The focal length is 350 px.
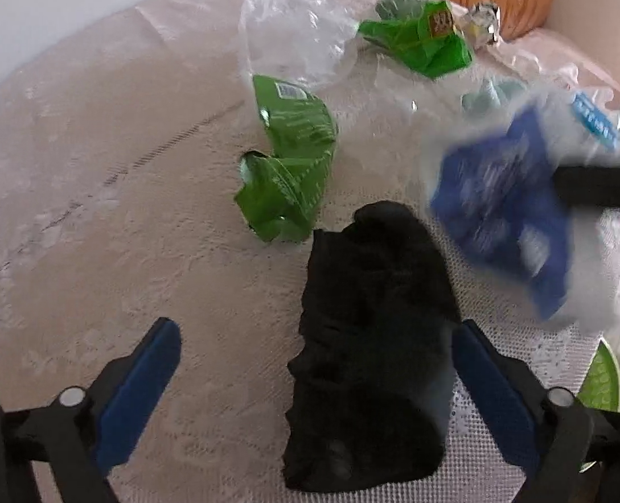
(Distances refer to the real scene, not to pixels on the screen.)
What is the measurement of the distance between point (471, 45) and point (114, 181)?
0.367 m

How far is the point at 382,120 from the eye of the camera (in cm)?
23.6

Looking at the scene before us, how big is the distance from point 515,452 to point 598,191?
8.4 cm

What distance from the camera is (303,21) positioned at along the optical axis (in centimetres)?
21.3

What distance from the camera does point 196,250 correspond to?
18.0 centimetres

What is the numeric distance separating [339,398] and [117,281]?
13.2 cm

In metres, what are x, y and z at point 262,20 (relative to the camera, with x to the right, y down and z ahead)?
(-0.033, -0.157, 0.200)

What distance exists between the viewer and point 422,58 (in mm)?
248

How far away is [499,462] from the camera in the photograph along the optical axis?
0.439 ft

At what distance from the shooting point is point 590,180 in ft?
0.283

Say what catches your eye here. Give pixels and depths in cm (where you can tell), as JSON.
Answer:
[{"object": "black cloth", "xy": [373, 357], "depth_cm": 11.1}, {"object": "clear plastic bag", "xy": [293, 27]}, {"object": "green wrapper", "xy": [290, 164], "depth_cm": 16.4}]

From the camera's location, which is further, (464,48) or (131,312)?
(464,48)

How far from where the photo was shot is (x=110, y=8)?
0.318 m

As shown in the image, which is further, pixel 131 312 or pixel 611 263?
pixel 611 263

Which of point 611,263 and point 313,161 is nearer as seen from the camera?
point 313,161

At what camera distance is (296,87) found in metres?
0.205

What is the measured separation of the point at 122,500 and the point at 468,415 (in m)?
0.172

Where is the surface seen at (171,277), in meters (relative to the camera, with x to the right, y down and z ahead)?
(-0.072, 0.014, 0.173)
